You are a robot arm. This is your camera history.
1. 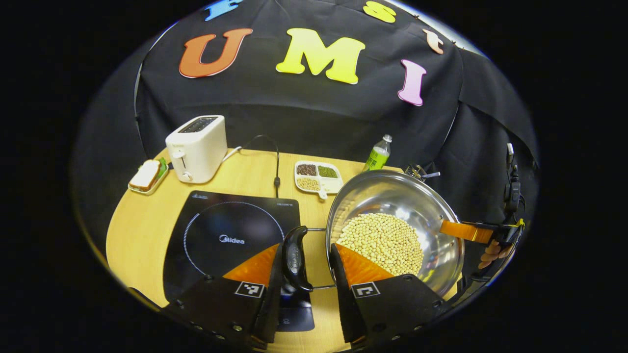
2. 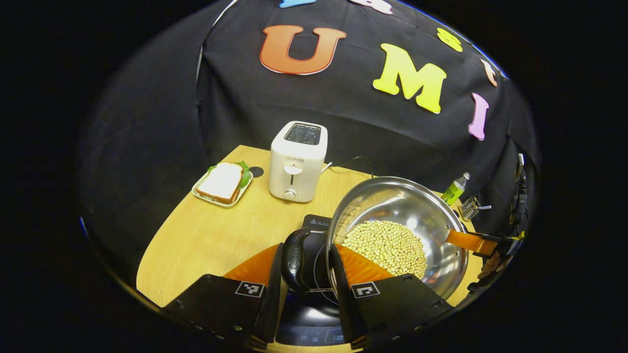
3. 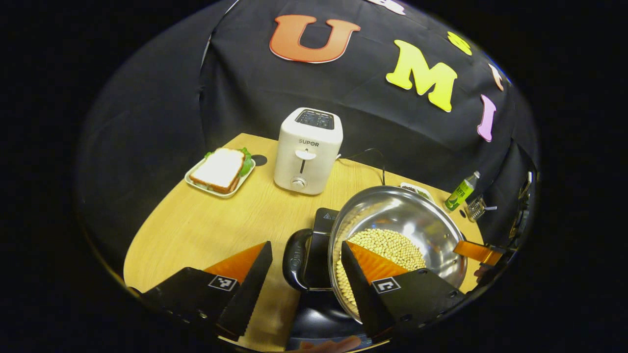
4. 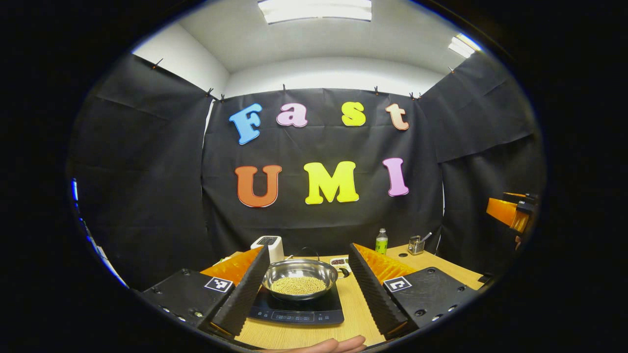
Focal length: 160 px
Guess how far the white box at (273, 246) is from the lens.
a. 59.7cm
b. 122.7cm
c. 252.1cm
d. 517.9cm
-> a.
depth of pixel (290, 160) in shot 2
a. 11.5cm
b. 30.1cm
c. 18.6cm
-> b.
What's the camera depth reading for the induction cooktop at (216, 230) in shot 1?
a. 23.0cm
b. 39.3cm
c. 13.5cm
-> a.
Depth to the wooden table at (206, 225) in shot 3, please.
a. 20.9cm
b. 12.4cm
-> a.
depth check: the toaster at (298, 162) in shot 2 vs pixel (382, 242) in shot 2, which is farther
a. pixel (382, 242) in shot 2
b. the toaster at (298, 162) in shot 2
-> b.
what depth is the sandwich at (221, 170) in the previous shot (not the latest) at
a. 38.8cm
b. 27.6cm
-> b.
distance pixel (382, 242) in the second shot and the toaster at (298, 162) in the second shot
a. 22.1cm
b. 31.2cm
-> a.
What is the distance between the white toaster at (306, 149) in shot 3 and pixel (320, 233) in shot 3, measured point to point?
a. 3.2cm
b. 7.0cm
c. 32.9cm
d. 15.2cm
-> d.
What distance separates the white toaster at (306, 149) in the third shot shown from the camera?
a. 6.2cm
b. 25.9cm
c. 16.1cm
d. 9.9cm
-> b.
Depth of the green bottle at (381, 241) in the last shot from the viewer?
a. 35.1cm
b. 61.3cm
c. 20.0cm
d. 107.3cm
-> b.
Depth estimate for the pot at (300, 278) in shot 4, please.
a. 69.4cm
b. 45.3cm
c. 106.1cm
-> b.
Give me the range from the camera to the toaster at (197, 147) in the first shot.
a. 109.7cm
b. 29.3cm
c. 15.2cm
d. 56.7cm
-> b.
